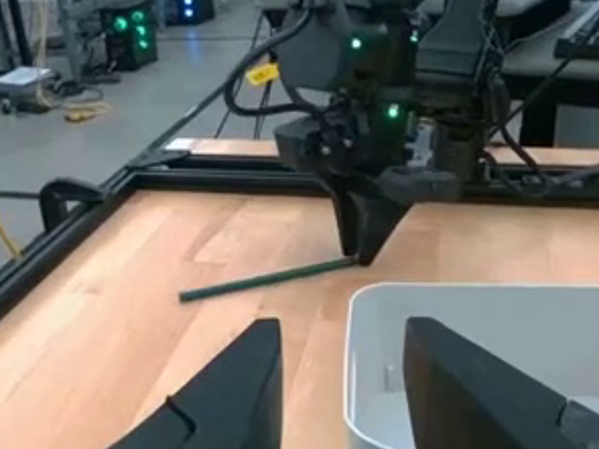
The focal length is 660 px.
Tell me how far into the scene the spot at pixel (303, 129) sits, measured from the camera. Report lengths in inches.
20.4 inches
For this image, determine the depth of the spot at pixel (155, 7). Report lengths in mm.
5058 millimetres
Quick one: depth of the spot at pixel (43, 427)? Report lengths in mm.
418 millimetres
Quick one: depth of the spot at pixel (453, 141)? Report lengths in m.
0.682 metres
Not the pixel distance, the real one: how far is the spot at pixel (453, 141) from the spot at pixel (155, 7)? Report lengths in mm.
4823 millimetres
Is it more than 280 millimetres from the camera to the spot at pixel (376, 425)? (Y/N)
Y
